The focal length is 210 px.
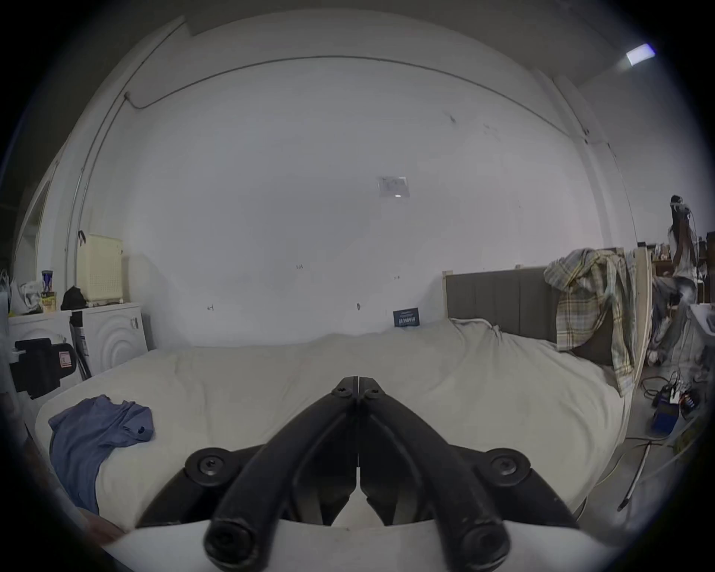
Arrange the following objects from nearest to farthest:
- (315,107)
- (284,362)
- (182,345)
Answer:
(284,362) < (182,345) < (315,107)

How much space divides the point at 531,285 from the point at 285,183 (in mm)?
1463

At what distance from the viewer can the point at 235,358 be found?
89.1cm

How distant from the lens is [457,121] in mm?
1437

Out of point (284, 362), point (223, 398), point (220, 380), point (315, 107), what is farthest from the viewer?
point (315, 107)

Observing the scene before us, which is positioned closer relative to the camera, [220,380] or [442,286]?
[220,380]

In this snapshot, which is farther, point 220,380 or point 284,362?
point 284,362

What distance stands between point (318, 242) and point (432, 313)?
88.8 centimetres

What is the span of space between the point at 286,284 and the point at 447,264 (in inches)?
42.84

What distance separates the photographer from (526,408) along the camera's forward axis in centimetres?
31.9

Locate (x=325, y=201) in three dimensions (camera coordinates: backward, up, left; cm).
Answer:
(-128.3, 54.5, 20.6)

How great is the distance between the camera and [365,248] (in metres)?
1.319

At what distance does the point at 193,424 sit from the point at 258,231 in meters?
1.138

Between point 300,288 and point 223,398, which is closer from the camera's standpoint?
point 223,398

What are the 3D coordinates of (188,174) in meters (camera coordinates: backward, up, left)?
(-1.137, 0.866, 1.299)

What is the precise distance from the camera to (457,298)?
1.160 metres

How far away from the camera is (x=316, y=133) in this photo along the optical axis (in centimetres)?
126.9

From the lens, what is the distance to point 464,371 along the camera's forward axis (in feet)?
1.858

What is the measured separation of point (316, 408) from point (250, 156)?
5.495 feet

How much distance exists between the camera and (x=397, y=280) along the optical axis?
1.347 m

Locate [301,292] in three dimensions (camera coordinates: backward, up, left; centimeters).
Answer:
(-126.3, -3.8, 33.9)

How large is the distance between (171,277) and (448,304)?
192.7cm

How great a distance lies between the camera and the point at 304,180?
126.3 centimetres
